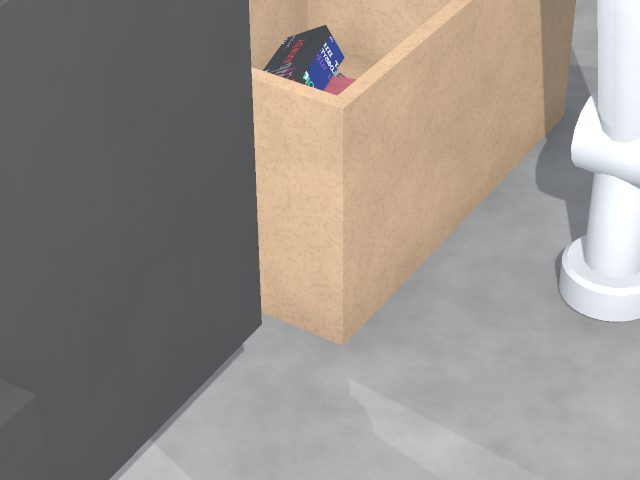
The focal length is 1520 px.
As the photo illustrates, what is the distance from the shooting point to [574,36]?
159.2 centimetres

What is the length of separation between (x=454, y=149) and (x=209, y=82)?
1.473 feet

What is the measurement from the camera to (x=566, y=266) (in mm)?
1228

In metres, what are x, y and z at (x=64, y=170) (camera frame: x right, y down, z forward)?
(-0.127, -0.035, 0.757)

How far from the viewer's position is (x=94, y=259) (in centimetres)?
80.5

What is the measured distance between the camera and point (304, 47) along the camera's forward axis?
142.2 cm

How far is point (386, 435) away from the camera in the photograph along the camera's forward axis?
112.1 cm

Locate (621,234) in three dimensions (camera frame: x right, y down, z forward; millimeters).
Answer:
(235, -4, 1186)

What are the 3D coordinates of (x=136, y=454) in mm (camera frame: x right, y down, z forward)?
(-133, 156, 1108)

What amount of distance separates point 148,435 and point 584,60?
79.6 centimetres

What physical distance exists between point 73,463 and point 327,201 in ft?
1.135

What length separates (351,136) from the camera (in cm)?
109.5

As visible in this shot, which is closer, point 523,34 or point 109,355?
point 109,355

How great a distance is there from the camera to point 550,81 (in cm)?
140.6

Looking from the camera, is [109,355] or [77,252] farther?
[109,355]

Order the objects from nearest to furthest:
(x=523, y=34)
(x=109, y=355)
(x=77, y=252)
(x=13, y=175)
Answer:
(x=13, y=175)
(x=77, y=252)
(x=109, y=355)
(x=523, y=34)

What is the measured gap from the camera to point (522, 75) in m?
1.341

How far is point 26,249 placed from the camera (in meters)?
0.750

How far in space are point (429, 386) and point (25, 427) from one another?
47.3 centimetres

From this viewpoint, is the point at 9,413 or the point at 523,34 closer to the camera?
the point at 9,413

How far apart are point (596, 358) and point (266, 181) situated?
29.2 centimetres

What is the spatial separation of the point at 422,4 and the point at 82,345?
2.463 ft

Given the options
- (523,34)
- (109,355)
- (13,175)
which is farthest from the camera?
(523,34)
